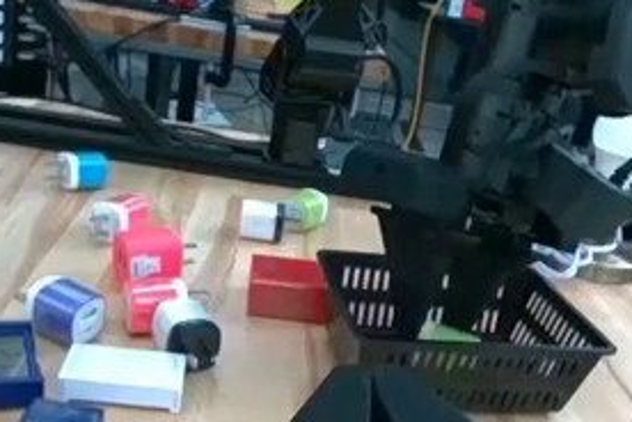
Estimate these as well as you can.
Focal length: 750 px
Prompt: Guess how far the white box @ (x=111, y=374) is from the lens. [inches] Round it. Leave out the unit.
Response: 15

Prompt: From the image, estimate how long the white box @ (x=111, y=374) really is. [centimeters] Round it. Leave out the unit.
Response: 6

